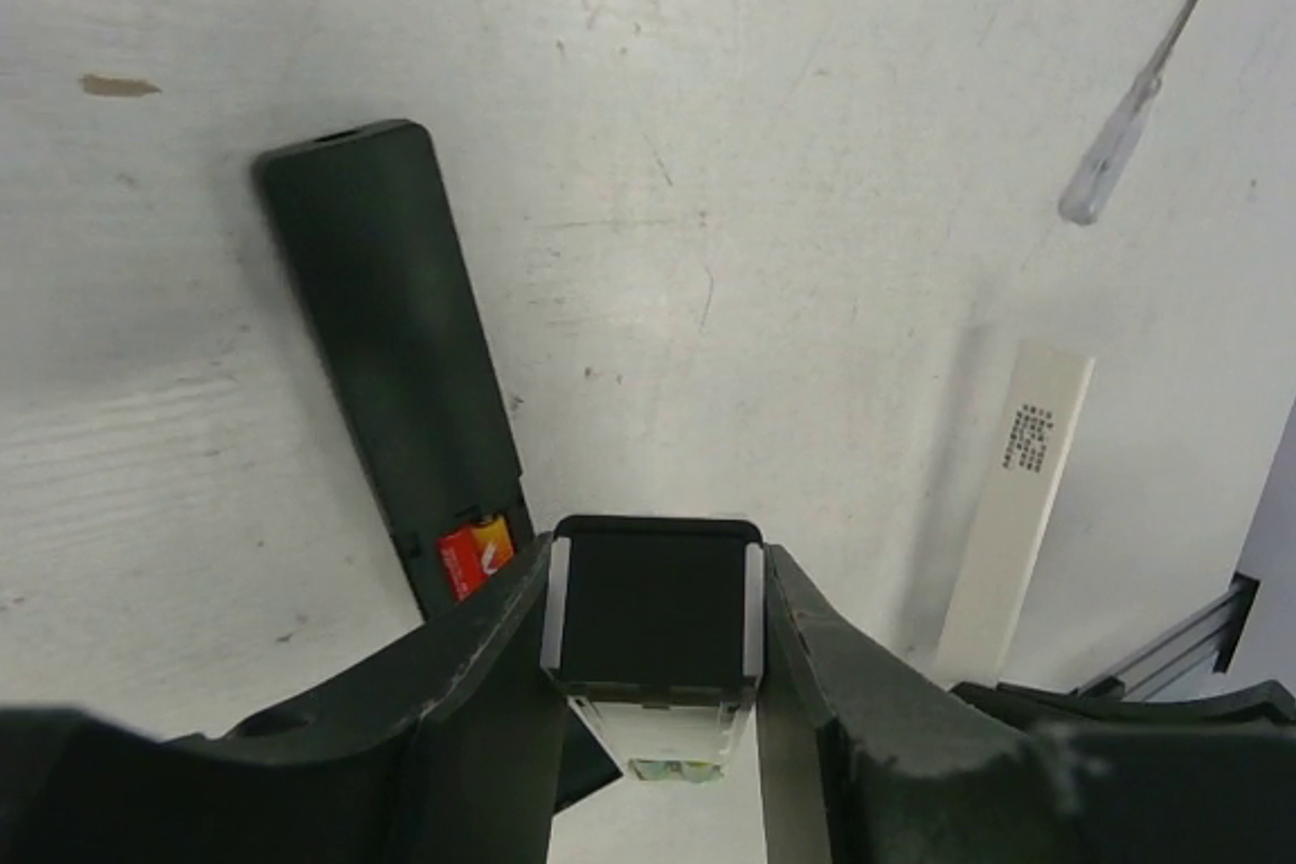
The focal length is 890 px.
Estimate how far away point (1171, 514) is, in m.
0.571
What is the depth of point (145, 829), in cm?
4.1
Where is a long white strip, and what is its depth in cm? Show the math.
Position in the image: (1051, 379)
Opposite edges: (964, 680), (1058, 351)
Apparent size = √((1058 - 964)² + (680 - 351)²) = 342 px
Real size ≈ 14.9 cm
Depth = focal length × real size / apparent size = 890 × 14.9 / 342 = 38.8 cm
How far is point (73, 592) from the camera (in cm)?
19.3
